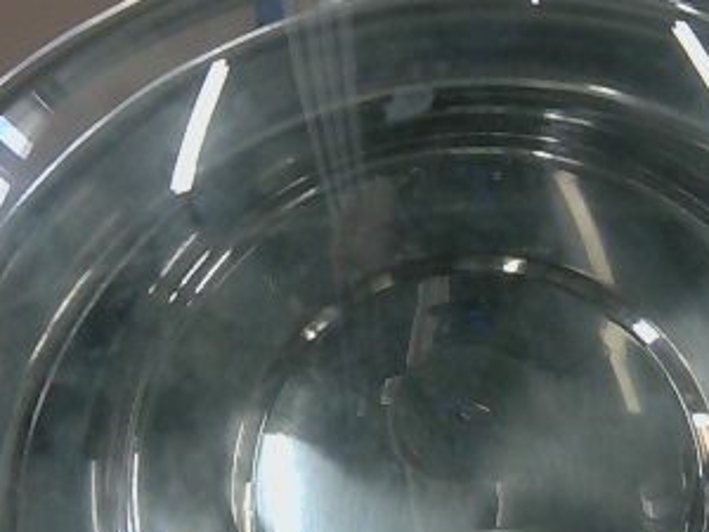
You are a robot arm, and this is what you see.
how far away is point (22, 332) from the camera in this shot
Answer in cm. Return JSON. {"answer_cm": 21.6}
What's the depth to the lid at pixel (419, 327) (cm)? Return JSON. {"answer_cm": 26.8}
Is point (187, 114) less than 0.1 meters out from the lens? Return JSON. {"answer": false}
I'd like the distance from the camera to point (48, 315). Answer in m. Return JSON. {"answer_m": 0.218}
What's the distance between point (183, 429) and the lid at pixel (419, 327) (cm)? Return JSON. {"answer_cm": 6.2}
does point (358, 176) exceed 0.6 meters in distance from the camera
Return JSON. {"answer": false}
